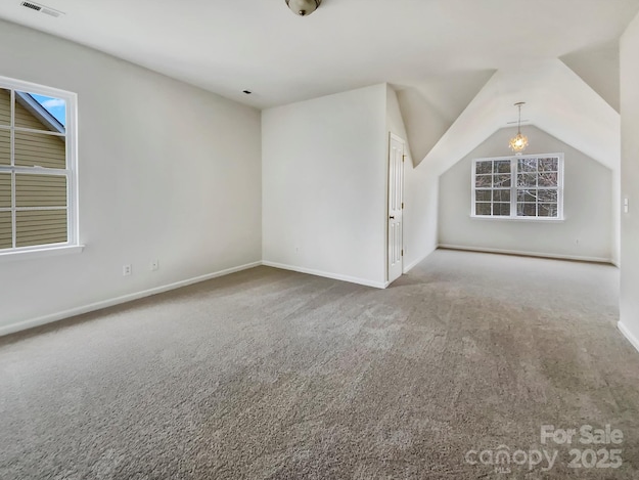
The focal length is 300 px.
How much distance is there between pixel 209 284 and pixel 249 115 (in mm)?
2744

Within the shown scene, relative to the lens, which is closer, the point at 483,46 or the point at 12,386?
the point at 12,386

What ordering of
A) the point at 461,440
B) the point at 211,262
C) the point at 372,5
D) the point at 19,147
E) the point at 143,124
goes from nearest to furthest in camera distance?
the point at 461,440, the point at 372,5, the point at 19,147, the point at 143,124, the point at 211,262

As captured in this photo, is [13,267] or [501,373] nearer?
[501,373]

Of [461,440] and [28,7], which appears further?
[28,7]

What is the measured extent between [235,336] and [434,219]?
544 cm

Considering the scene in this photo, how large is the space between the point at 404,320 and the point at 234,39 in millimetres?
3074

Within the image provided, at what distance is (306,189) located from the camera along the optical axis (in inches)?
183

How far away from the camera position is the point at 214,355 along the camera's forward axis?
2261mm

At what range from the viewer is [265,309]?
3.19 metres

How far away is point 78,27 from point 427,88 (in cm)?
371

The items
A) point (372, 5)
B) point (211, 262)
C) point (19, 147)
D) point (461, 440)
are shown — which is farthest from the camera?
point (211, 262)

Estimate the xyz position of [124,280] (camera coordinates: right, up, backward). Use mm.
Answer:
(-2199, -461, -3376)

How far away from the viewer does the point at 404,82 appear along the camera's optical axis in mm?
3750

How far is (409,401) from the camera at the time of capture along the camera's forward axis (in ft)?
5.70

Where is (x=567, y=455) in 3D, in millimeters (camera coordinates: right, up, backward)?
(1124, -977, -1364)

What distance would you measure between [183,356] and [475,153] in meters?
6.98

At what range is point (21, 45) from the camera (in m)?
2.57

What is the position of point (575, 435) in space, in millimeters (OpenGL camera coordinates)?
(1258, -962, -1484)

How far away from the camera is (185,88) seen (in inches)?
151

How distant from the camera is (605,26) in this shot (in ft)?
8.16

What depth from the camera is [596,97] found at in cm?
343

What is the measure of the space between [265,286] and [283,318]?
3.75ft
